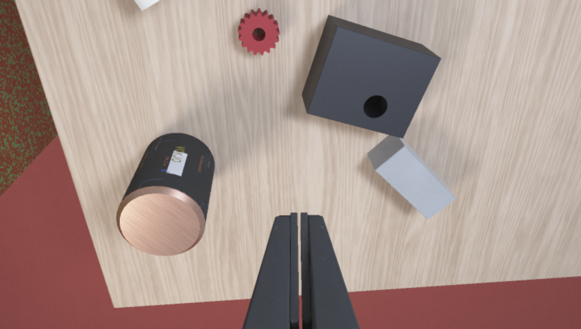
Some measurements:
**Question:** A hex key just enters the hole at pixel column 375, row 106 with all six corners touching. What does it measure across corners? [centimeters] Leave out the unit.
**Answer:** 2.2

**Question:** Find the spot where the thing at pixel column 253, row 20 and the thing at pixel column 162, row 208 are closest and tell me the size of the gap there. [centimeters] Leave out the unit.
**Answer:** 10.8

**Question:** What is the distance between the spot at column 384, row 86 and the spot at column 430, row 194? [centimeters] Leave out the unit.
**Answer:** 14.3

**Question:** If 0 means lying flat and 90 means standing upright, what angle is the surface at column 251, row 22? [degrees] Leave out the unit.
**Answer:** 0

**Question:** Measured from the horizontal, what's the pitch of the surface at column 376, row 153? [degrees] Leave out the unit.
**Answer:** 90

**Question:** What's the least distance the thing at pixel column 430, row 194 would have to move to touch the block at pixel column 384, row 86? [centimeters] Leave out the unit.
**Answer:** 1.6

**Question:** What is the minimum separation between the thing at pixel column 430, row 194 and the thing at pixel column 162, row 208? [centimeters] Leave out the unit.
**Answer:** 16.5

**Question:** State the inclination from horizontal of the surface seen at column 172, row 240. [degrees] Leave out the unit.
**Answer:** 0

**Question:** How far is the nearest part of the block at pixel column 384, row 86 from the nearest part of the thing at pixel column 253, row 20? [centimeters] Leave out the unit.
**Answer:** 3.9

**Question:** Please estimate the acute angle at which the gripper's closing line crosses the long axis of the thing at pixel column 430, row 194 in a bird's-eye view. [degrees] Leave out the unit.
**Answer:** 46

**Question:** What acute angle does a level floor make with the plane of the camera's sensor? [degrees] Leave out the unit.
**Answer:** 30

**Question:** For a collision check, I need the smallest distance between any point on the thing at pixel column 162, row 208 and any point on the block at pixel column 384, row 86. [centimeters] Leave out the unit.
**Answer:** 11.2

